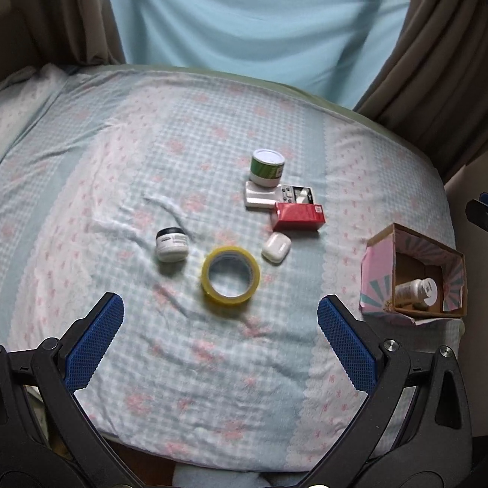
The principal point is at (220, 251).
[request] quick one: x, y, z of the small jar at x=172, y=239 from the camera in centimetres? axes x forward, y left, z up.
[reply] (37.4, 8.1, -1.7)
